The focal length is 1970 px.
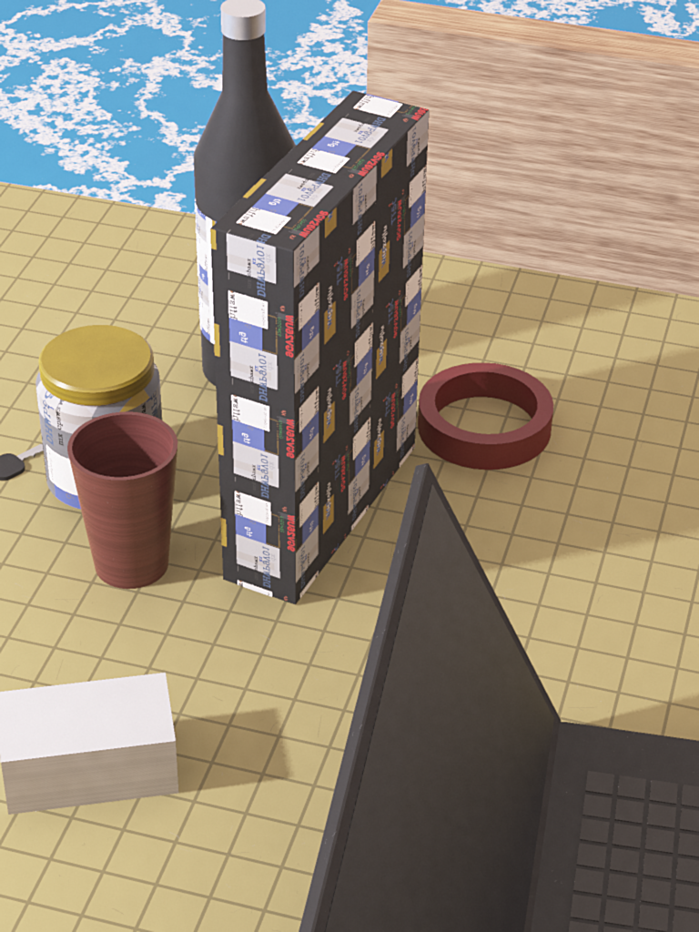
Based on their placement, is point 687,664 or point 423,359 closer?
point 687,664

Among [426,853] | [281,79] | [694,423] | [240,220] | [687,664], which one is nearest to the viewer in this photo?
[426,853]

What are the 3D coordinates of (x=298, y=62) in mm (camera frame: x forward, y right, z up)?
(3277, -85, 670)

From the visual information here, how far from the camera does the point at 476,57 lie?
2.548 m

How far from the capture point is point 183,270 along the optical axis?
163.1 centimetres

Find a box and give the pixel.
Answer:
[318,340]

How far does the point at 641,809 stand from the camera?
1167mm

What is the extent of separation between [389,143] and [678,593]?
36.2 centimetres

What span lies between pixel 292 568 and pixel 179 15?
228.5cm

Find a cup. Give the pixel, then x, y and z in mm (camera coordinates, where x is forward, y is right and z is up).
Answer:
(126, 503), at (1271, -144, -24)

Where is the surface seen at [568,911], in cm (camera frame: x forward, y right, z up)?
(111.0, 12.3, -25.0)

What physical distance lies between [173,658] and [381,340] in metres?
0.252

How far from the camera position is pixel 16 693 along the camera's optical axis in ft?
3.900

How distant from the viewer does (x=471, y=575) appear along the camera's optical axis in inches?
44.84

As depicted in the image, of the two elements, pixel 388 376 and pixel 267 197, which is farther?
pixel 388 376

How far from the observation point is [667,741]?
121.1 centimetres

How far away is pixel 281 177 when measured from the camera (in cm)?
120.6

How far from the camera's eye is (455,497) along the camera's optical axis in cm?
140.9

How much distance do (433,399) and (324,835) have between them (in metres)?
0.598
